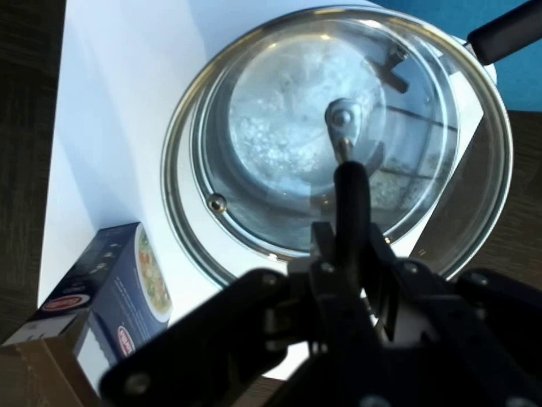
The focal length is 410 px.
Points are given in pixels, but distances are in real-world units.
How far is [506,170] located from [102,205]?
1.080 ft

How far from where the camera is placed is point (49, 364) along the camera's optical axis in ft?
0.847

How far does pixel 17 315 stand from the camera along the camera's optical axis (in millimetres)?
1188

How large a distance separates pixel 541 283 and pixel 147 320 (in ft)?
4.099

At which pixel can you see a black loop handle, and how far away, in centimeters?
(352,189), 16.0 centimeters

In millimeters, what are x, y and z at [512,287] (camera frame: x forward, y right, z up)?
(117, 68, -24)

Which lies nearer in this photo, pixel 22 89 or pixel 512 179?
pixel 22 89

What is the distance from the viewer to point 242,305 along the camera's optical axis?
0.352 feet

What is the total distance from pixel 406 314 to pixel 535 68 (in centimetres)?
55.8

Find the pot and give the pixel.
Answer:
(293, 113)

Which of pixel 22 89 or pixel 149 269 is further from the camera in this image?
pixel 22 89

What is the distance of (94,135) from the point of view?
1.173 feet

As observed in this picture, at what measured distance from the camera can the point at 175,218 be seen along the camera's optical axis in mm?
209

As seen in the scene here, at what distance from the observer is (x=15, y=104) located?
3.115ft

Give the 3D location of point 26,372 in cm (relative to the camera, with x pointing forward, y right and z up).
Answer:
(127.7, -75.8, -52.4)

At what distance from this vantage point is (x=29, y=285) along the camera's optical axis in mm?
1149

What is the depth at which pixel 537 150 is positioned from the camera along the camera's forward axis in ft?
3.456

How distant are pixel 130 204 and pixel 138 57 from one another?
5.21 inches

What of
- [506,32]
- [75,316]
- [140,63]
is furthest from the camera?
[140,63]
